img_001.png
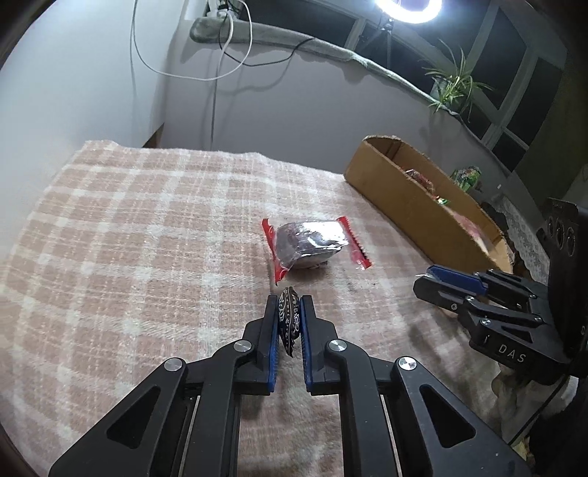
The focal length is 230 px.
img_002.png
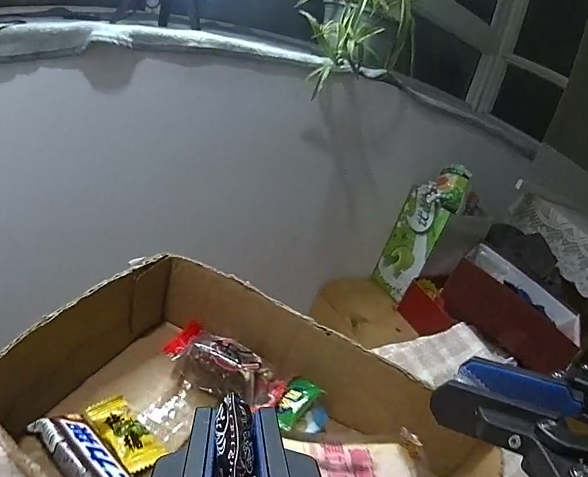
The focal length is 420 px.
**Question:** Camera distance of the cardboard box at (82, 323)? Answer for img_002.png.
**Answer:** I'd say 213 millimetres.

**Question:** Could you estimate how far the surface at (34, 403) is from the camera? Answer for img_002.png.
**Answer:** That's 184 millimetres.

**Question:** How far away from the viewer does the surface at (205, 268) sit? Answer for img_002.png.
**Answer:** I'd estimate 271 millimetres.

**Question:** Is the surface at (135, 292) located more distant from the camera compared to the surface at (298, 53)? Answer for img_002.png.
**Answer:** no

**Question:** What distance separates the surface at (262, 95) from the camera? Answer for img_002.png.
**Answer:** About 586 millimetres.

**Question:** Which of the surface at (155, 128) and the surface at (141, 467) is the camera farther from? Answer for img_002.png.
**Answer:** The surface at (155, 128), by depth.

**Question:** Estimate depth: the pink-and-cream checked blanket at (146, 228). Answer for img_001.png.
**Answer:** Depth: 147 millimetres.

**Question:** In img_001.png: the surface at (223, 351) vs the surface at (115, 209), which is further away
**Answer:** The surface at (115, 209), by depth.

